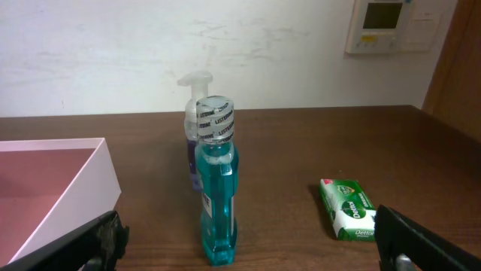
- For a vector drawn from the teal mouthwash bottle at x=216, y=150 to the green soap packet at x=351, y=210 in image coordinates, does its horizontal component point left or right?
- Right.
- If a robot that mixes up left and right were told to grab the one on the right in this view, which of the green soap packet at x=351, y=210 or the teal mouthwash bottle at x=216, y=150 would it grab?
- The teal mouthwash bottle.
